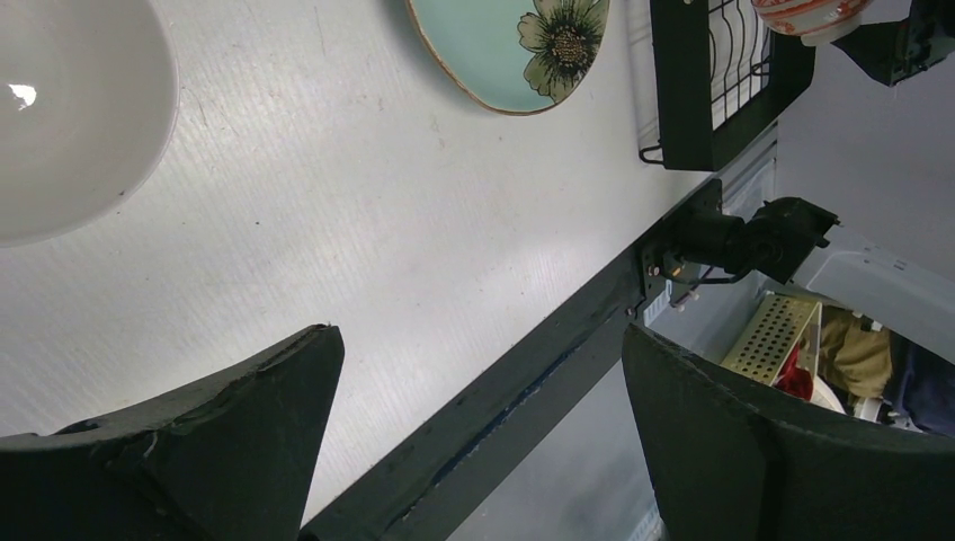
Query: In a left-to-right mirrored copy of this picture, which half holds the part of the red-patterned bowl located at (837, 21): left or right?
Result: left
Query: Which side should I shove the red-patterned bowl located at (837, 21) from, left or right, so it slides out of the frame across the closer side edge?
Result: left
